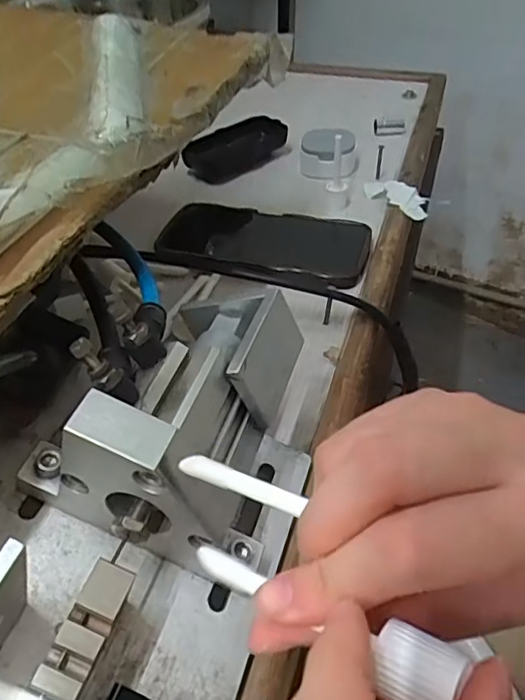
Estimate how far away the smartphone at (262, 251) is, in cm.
47.5
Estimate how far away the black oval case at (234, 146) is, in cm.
60.6
